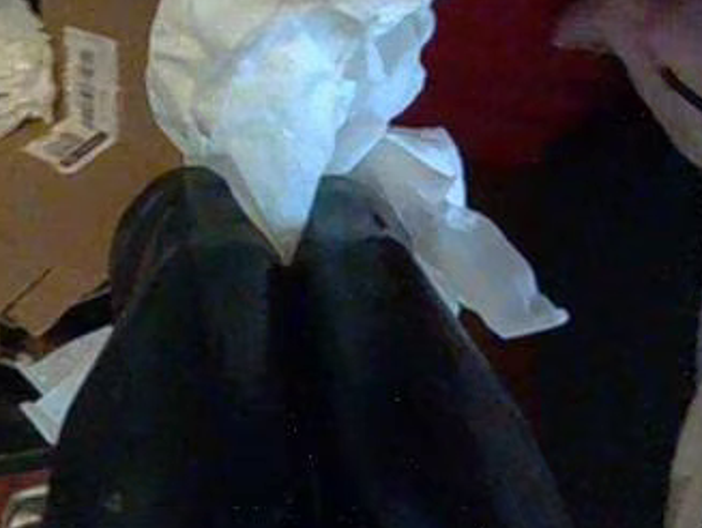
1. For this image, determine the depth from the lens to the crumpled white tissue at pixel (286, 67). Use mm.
Approx. 79 millimeters.
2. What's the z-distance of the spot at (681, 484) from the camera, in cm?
Approx. 43.4 centimeters.
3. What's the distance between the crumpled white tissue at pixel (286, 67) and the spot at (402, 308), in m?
Approx. 0.026 meters.
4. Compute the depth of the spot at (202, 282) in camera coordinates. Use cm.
Approx. 6.6 centimeters.
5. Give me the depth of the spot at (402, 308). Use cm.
Approx. 6.9 centimeters.
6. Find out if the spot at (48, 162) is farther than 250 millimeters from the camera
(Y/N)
Y.
